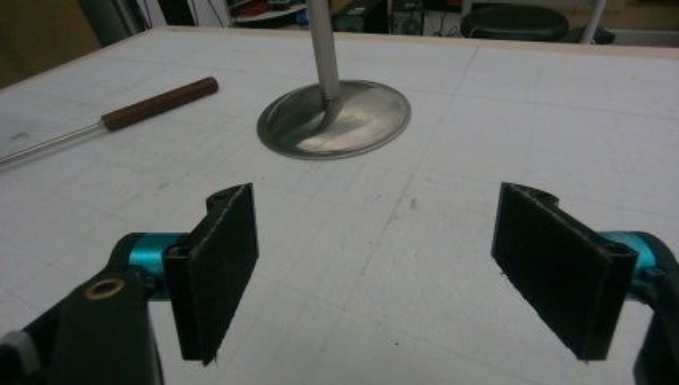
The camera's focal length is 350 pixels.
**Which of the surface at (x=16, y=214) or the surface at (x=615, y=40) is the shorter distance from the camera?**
The surface at (x=16, y=214).

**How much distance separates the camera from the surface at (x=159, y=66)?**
19.8 inches.

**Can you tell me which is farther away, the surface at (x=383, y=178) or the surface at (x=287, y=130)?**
The surface at (x=287, y=130).

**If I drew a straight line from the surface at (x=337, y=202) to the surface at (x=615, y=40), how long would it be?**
86.2 inches.

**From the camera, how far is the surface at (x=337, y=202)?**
9.6 inches.

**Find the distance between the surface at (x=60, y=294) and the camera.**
8.3 inches.

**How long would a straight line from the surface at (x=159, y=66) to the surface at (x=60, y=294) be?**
15.5 inches.

